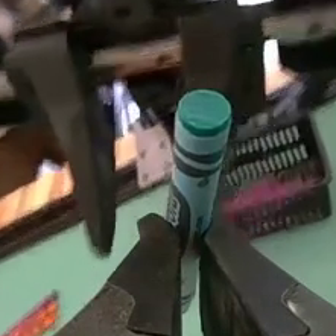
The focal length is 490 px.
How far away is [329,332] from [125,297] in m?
0.03

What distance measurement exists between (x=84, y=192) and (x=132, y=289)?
0.355 ft

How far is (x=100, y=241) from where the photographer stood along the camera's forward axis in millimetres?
170

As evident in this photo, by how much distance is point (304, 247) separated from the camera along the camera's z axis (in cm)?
44.4

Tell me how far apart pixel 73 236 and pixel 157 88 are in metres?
0.45

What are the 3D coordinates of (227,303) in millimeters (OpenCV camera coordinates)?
(9, 21, 77)

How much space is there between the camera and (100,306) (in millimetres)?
68

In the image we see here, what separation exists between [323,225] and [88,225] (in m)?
0.33

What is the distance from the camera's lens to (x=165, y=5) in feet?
0.64

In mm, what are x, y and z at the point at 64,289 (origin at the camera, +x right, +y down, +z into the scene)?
(-118, 138, 555)

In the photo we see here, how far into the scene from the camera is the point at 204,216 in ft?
0.32

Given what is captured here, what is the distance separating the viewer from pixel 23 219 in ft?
2.32

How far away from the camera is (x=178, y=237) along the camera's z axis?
0.10 m

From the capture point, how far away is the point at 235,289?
0.07 metres

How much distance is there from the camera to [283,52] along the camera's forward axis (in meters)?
0.20

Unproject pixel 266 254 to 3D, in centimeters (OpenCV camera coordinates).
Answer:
(9.0, 7.9, 45.7)
